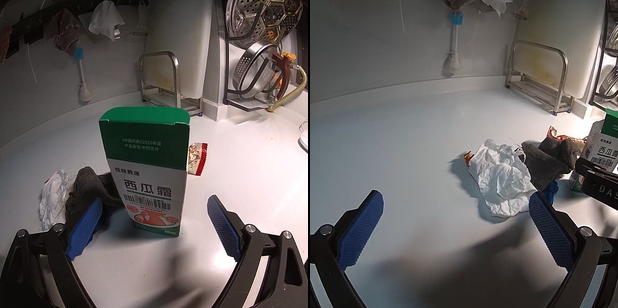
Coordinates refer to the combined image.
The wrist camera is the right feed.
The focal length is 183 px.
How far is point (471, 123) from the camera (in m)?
0.369
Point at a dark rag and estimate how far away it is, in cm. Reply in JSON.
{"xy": [542, 162], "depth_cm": 21.7}
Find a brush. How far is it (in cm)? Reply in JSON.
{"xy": [456, 40], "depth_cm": 44.7}
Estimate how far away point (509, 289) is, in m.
0.121
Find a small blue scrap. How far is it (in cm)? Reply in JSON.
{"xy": [552, 187], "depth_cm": 19.9}
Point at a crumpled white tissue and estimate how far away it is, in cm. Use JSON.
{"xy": [501, 177], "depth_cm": 21.2}
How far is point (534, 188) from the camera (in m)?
0.193
